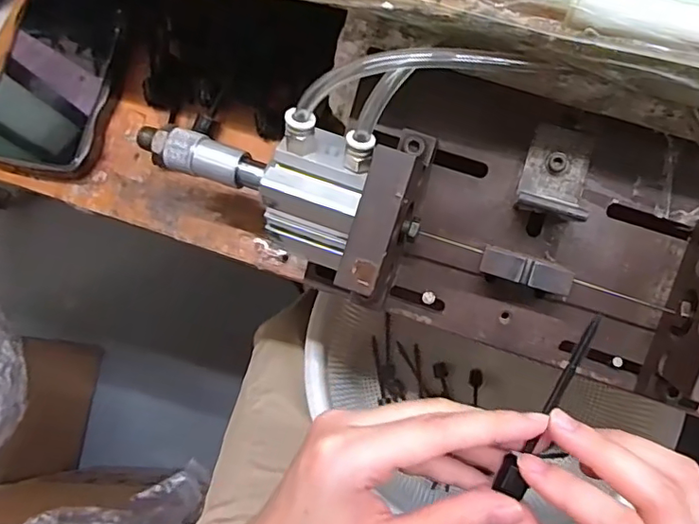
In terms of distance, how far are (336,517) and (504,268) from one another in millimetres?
150

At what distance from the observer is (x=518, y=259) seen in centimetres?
28.1

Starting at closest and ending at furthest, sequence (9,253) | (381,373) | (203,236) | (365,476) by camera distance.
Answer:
(365,476), (203,236), (381,373), (9,253)

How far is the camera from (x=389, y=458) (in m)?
0.208

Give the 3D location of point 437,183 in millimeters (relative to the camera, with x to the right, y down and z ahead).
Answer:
(53, -46, 318)

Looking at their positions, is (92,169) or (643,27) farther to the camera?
(92,169)

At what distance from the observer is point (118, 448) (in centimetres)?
125.9

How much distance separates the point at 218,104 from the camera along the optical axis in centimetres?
38.7

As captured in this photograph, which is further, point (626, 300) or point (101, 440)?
point (101, 440)

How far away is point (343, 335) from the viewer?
0.644m

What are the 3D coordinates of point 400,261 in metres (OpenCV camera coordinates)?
(0.032, 0.000, 0.327)

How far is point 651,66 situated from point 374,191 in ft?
0.439

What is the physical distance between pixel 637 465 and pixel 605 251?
0.457ft

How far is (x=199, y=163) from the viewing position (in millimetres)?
312

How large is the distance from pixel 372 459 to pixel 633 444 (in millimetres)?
109

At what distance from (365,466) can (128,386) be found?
118.6 cm

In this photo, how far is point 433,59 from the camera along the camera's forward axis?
0.256 metres

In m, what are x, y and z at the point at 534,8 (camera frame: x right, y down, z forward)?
(0.078, -0.107, 0.222)

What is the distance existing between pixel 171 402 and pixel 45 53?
908 millimetres

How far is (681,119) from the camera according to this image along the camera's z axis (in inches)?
11.63

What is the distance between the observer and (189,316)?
131.0 centimetres

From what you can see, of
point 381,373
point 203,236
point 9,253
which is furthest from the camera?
point 9,253

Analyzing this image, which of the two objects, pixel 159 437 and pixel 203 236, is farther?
pixel 159 437
